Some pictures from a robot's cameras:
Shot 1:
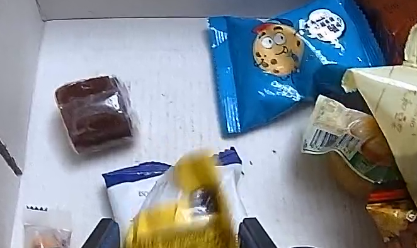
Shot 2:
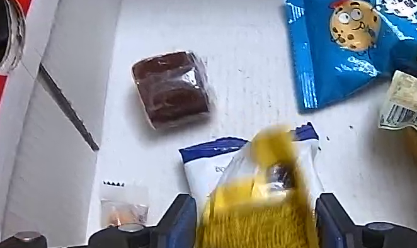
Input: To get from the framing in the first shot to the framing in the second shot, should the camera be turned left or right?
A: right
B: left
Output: B: left
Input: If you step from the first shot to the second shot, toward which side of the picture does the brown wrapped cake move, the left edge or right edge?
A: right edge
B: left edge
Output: A: right edge
